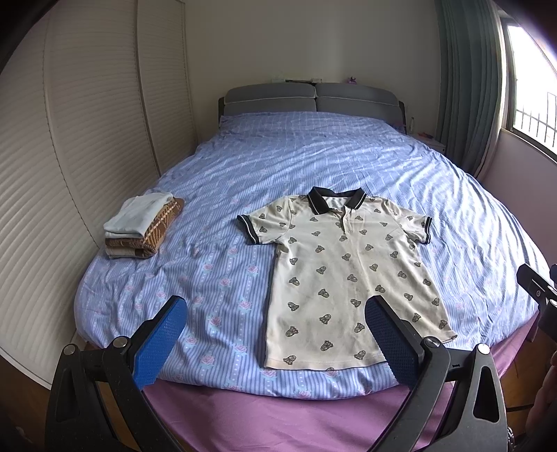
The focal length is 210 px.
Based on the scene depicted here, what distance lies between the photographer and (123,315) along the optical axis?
1.239 ft

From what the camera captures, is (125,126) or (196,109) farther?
(196,109)

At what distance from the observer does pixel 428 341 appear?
0.206 feet

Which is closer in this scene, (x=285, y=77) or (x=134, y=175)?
(x=134, y=175)

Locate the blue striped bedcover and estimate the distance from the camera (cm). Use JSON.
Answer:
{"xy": [313, 156], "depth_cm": 91.1}

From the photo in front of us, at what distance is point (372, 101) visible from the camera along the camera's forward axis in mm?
1649

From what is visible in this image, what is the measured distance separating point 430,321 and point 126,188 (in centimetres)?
174.4

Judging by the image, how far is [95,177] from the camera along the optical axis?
922 millimetres

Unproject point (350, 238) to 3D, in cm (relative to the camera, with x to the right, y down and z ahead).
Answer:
(18.1, 0.5, 50.4)

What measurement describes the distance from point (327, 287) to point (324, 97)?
1.981 metres

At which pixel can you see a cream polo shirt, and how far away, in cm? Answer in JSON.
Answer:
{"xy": [345, 275], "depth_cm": 43.0}

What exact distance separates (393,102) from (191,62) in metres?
2.244

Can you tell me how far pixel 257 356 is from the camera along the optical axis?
1.053 feet

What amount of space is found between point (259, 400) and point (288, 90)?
222.7cm

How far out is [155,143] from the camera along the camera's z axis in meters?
1.511

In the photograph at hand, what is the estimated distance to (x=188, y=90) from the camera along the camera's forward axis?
189.4 centimetres

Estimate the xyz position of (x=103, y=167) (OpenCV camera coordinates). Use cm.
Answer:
(-109.5, -43.8, 98.1)

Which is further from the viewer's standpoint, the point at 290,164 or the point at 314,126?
the point at 314,126

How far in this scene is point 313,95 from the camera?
5.675 ft
